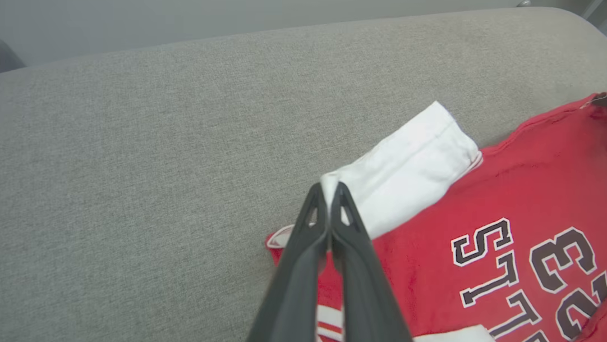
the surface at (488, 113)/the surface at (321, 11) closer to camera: The surface at (488, 113).
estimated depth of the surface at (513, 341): 7.9 in.
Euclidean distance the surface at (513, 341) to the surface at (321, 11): 23.3 in.
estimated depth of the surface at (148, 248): 7.8 in.
